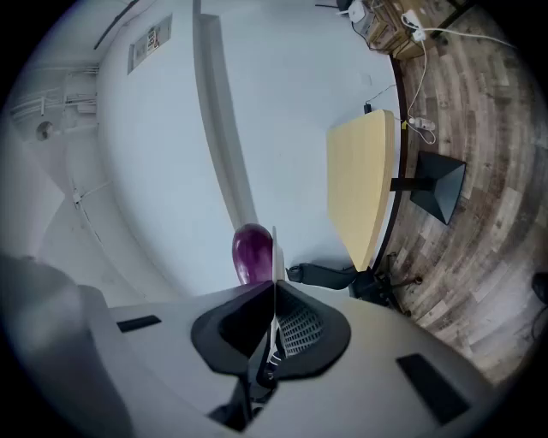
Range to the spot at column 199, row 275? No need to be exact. Looks like 59 in.
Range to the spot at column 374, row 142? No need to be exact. Looks like 12 in.
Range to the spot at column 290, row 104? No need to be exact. Looks like 27 in.
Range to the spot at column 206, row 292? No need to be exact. Looks like 67 in.
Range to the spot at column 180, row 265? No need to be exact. Looks like 57 in.
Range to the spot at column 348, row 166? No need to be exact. Looks like 20 in.
